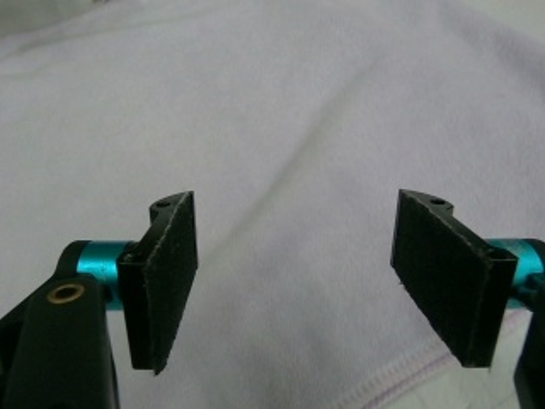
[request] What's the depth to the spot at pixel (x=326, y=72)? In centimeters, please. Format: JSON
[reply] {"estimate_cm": 24.5}
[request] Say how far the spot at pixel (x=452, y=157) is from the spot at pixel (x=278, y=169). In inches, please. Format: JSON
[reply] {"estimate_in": 3.6}
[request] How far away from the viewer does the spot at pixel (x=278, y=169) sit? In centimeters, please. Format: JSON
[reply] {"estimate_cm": 20.2}
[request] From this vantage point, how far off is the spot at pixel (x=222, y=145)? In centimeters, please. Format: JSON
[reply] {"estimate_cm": 21.5}
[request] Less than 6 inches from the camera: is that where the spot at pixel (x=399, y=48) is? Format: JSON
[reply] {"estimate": false}
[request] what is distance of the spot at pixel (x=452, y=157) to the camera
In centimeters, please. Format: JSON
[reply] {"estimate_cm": 19.8}
